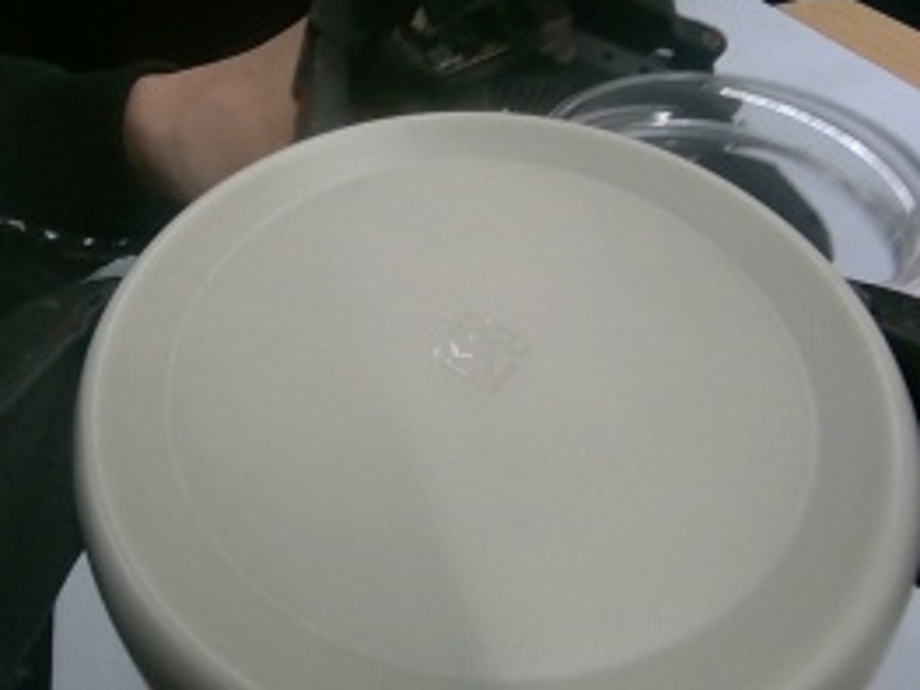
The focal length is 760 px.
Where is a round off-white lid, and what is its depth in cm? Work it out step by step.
Location: (498, 439)
Opposite edges: (82, 402), (907, 402)
Span in the image = 907 - 82 = 825 px
Physical span ≈ 7.6 cm
Depth = focal length · physical span / span in the image = 760 · 7.6 / 825 = 7.0 cm
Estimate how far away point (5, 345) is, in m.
0.074
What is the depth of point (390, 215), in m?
0.086
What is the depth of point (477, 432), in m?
0.070
